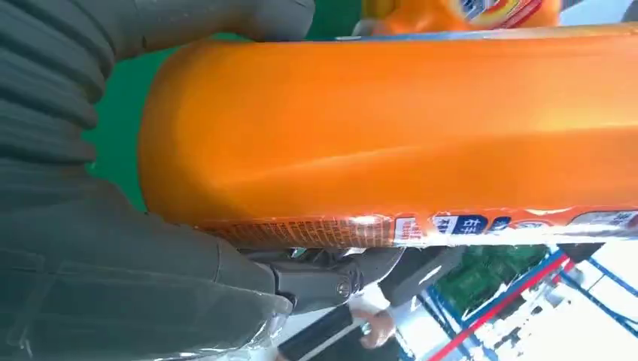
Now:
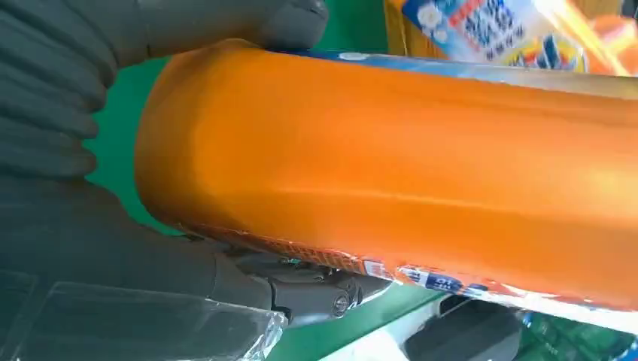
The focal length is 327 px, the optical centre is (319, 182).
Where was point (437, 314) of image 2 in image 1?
hidden
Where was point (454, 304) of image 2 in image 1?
hidden
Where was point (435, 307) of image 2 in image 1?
hidden
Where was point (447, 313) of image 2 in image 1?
hidden
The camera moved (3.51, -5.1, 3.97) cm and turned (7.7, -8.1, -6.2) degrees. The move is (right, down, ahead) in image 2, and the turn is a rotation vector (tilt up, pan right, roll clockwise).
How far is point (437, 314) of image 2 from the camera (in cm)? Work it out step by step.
In image 1: hidden, so can't triangulate
Estimated depth ≈ 78.3 cm
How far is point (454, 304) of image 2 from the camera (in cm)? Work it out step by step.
In image 1: hidden, so can't triangulate
Estimated depth ≈ 77.5 cm
